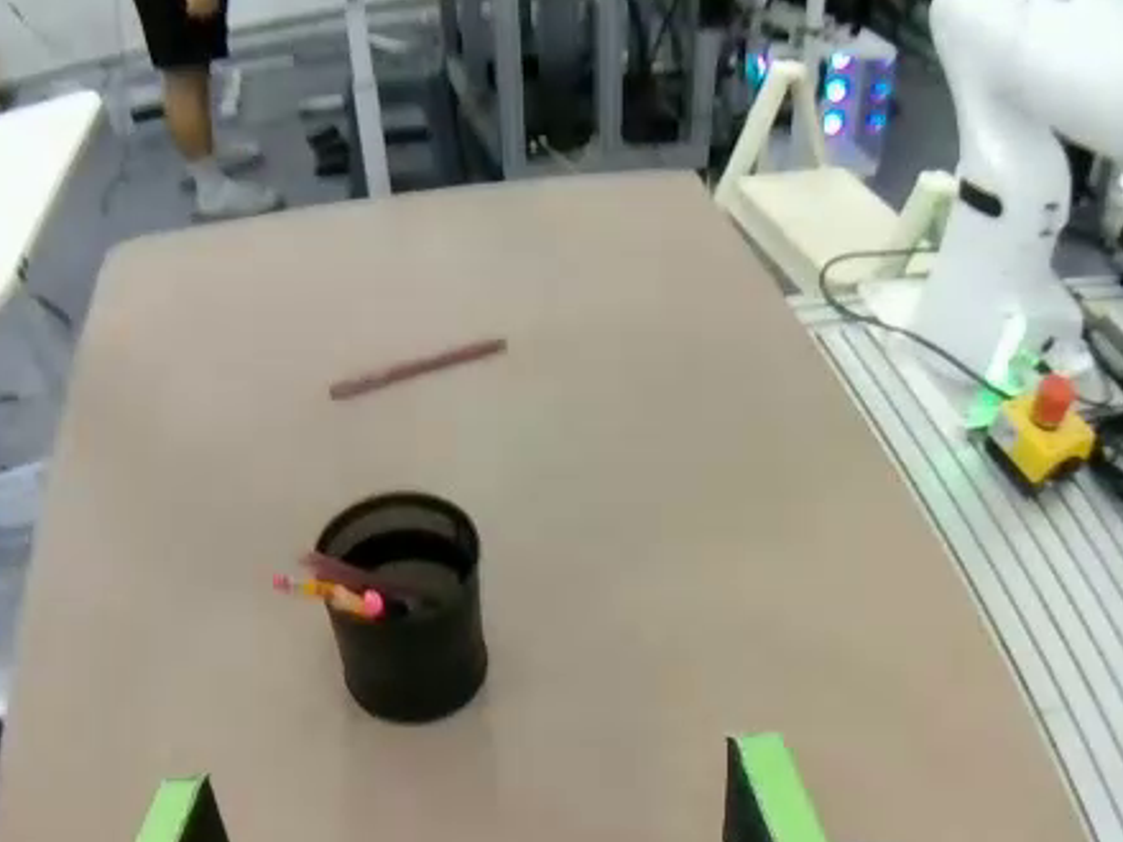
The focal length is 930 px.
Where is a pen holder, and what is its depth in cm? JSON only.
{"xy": [414, 662], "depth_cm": 44.7}
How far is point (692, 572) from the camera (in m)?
0.552
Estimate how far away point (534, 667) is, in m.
0.515
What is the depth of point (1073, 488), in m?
0.747
